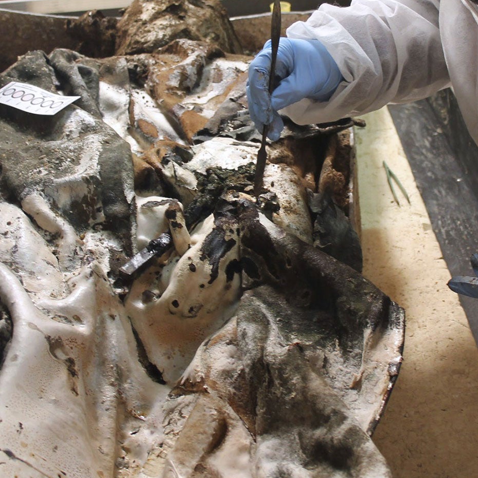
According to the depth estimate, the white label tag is 1067mm from the camera.
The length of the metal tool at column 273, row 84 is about 184mm.
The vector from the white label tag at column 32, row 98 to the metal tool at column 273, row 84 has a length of 272mm.
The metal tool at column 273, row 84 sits 986mm from the camera.
